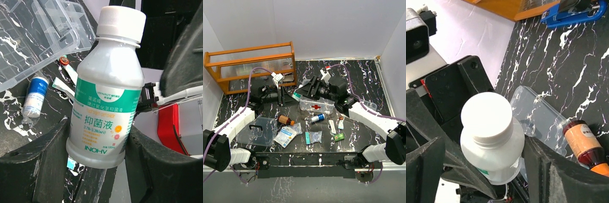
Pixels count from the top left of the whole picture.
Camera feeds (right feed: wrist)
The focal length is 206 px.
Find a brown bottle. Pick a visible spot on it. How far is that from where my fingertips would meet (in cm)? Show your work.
Where the fingertips would meet: pixel (484, 140), depth ≈ 14.9 cm
Brown bottle: pixel (586, 146), depth ≈ 32.0 cm
Forward = object depth − fingertip depth = 32.0 − 14.9 = 17.1 cm
Right of the fingertips ≈ 15.1 cm
Down from the fingertips ≈ 3.0 cm
Straight-line distance = √(forward² + right² + down²) = √(17.1² + 15.1² + 3.0²) = 23.0 cm
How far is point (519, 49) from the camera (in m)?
0.615
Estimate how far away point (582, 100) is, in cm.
38.9
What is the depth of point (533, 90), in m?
0.525
